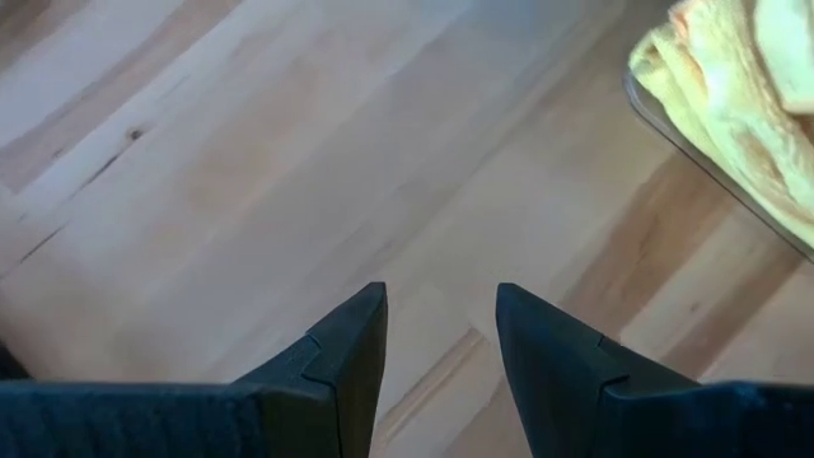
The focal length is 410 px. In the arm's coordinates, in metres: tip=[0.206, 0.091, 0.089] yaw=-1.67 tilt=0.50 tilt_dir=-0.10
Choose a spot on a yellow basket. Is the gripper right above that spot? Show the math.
Yellow basket: pixel (712, 167)
Where the gripper would land: (431, 300)
Error right in the image ≈ 0.152 m
Error up in the image ≈ 0.069 m
Image right, in the arm's axes = (cos(yaw), sin(yaw)) = (cos(-1.67), sin(-1.67)) = (-0.099, -0.995)
Image up, in the arm's axes = (-sin(yaw), cos(yaw)) = (0.995, -0.099)
Move = error right × image right + error up × image up = 0.152 × (-0.099, -0.995) + 0.069 × (0.995, -0.099) = (0.054, -0.158) m
Goal = tip + move = (0.206, 0.091) + (0.054, -0.158) = (0.260, -0.067) m
Length of the move = √(0.054² + (-0.158)²) = 0.167 m
Lined up (within 0.02 m)? 0.167 ≥ 0.02, so no
